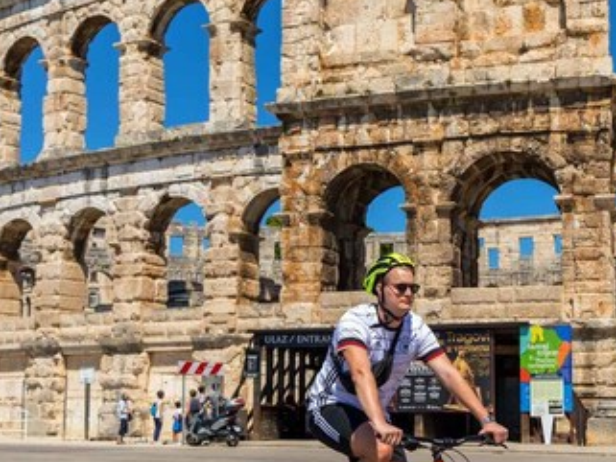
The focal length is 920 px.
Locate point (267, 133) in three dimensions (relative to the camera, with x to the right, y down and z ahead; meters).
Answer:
(-1.08, -2.67, 26.52)

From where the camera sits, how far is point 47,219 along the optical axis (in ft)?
98.9

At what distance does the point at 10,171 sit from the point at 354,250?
40.1 ft

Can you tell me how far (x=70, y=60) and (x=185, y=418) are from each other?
12559 mm

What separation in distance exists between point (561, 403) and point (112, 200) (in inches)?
597

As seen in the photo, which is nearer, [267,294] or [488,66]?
[488,66]

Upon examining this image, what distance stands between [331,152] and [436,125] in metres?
2.82

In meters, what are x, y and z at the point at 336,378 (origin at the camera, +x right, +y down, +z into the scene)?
(0.15, 0.74, 4.54)

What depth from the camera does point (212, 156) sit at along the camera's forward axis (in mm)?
27524

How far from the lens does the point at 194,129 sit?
2758cm

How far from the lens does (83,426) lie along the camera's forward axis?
92.9ft

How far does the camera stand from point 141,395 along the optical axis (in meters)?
27.3

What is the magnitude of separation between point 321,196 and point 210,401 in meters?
6.09

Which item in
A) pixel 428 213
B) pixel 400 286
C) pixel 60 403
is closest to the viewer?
pixel 400 286

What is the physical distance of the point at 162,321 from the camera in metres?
27.7

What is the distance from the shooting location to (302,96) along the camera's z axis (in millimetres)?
24576

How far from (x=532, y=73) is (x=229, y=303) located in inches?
410

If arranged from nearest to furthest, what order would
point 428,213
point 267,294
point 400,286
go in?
1. point 400,286
2. point 428,213
3. point 267,294

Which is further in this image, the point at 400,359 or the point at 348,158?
the point at 348,158

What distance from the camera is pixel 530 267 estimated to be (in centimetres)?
4797

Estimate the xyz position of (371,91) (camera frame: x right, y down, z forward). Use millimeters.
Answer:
(1623, -3435, 23588)

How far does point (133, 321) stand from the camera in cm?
2783

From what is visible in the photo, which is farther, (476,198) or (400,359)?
(476,198)
